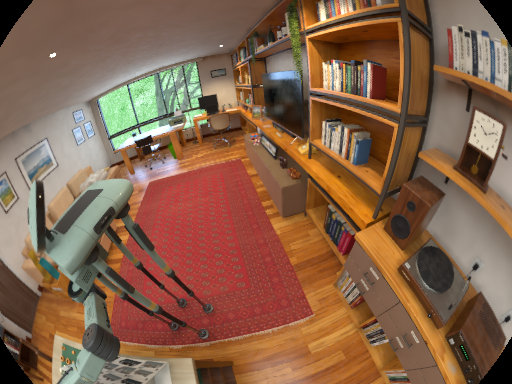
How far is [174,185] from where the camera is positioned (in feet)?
10.152

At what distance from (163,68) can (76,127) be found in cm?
295.6

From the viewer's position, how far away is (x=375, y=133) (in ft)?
3.529

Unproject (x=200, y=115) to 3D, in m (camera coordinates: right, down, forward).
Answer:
(-1.534, -2.114, 4.422)

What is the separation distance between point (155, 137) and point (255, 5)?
3.457 meters

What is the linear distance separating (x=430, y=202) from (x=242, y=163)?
3173mm

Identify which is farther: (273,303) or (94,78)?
(94,78)

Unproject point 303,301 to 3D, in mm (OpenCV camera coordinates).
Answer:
(413, 951, 1298)

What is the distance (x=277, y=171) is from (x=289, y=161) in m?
0.299

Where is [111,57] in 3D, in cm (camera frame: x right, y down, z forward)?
(-203.8, -189.7, 136.6)

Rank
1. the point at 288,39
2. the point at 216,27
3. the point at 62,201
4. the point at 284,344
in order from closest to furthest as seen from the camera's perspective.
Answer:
1. the point at 284,344
2. the point at 288,39
3. the point at 216,27
4. the point at 62,201

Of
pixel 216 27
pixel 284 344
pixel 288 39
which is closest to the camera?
pixel 284 344

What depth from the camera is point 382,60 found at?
2.402 feet

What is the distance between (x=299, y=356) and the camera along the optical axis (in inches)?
35.80

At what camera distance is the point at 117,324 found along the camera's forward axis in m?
1.061

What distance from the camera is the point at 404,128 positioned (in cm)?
59.7

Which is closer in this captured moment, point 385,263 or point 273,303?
point 385,263

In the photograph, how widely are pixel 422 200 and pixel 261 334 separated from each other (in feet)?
4.711

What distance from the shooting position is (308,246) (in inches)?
69.88

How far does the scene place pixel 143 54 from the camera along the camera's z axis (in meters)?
1.915

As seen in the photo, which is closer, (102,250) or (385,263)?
(102,250)

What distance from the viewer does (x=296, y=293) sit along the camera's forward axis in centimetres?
137.1

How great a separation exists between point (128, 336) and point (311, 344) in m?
1.691
